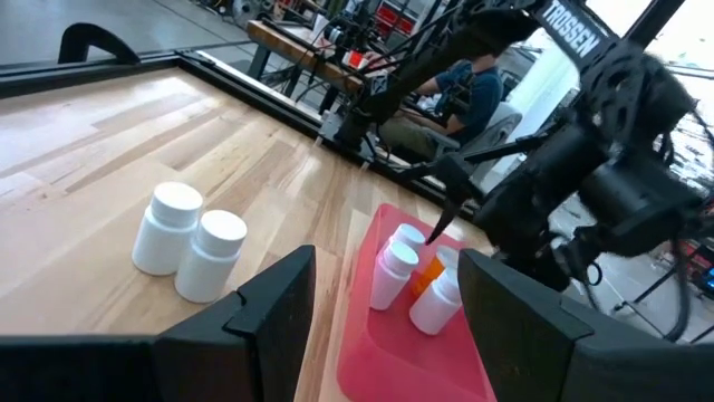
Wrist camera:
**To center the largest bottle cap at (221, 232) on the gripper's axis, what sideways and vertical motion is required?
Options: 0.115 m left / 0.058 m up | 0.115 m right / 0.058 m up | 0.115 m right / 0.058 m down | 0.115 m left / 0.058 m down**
0.115 m left / 0.058 m down

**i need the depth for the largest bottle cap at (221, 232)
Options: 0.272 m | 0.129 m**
0.272 m

